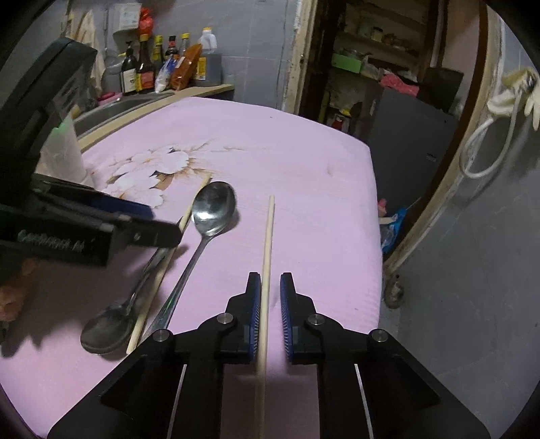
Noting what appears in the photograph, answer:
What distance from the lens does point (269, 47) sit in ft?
1.728

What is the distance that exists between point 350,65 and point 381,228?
132.5cm

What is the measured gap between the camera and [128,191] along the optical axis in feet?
0.609

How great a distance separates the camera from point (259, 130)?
31.4 cm

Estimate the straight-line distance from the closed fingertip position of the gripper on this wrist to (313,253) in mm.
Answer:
46

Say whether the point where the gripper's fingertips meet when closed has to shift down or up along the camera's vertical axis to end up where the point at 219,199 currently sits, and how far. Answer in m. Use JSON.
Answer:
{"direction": "up", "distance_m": 0.057}

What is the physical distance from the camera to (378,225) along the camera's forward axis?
0.197 m

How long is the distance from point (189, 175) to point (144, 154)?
9.9cm

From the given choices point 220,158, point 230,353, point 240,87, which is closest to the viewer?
point 230,353

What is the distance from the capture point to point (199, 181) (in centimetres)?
20.9

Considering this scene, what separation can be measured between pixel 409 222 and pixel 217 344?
1091 mm

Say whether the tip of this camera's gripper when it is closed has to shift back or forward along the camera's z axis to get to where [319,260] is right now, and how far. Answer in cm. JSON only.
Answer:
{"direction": "forward", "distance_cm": 2.3}

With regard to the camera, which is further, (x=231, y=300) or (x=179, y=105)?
(x=179, y=105)

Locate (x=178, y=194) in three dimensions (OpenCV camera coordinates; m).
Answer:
(-0.090, -0.031, 0.193)

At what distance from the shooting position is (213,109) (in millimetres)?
380

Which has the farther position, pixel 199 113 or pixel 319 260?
pixel 199 113

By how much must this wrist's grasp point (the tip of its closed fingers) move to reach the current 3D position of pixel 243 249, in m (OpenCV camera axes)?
(-0.019, -0.019, 0.025)

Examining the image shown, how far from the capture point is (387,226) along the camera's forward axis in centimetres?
103.5

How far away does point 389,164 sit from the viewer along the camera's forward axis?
37.89 inches

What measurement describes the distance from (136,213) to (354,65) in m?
1.857

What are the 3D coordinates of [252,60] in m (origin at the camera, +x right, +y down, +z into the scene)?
(-0.057, -0.600, 0.579)

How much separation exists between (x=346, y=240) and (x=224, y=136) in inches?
9.05

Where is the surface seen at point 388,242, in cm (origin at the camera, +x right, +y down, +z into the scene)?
(66.7, 9.4, 100.8)

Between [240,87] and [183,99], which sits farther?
[240,87]

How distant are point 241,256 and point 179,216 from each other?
0.071 m

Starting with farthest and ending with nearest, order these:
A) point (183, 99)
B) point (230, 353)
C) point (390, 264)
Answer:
point (390, 264), point (183, 99), point (230, 353)

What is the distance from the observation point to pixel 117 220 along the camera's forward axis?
0.090 m
